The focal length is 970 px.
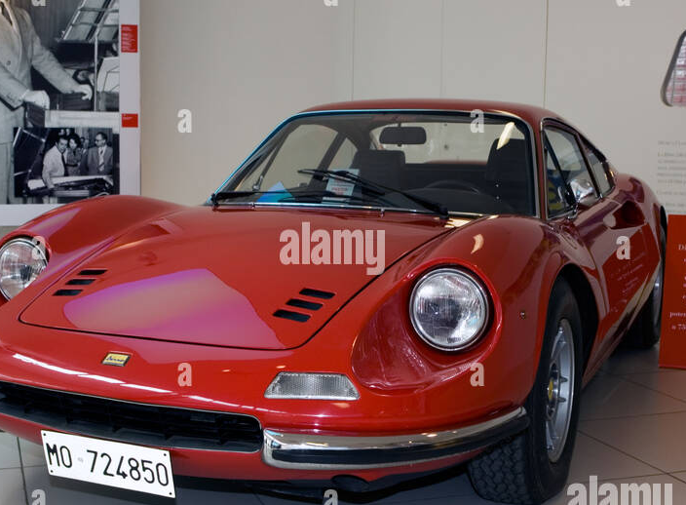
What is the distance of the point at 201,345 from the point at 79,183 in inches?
211

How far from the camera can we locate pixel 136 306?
230 centimetres

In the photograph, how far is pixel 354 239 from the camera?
2.56 metres

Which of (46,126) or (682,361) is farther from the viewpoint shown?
(46,126)

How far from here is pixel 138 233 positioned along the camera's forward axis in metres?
2.80

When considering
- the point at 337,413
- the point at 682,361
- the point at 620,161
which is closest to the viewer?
the point at 337,413

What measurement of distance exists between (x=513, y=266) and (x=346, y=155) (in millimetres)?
1050

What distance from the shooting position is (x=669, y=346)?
14.6 ft

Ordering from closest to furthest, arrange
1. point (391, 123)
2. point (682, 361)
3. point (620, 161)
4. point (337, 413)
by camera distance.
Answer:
point (337, 413), point (391, 123), point (682, 361), point (620, 161)

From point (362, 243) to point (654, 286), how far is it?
2.55 metres

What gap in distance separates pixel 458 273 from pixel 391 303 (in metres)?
0.18

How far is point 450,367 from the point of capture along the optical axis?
211cm

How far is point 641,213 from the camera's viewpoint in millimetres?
4068

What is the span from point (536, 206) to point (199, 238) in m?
1.01

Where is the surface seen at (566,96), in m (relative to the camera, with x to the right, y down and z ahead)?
(1.64, -1.14, 7.18)

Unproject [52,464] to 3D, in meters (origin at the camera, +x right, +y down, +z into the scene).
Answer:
(-0.65, 0.48, 2.14)

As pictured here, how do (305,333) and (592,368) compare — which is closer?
(305,333)

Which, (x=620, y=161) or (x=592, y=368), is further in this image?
(x=620, y=161)

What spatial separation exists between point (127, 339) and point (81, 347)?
11cm

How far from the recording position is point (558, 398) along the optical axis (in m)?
2.72

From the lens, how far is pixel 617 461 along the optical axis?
3077mm

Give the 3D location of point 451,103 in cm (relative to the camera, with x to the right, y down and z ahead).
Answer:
(37, -50, 330)

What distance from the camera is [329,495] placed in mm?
2573
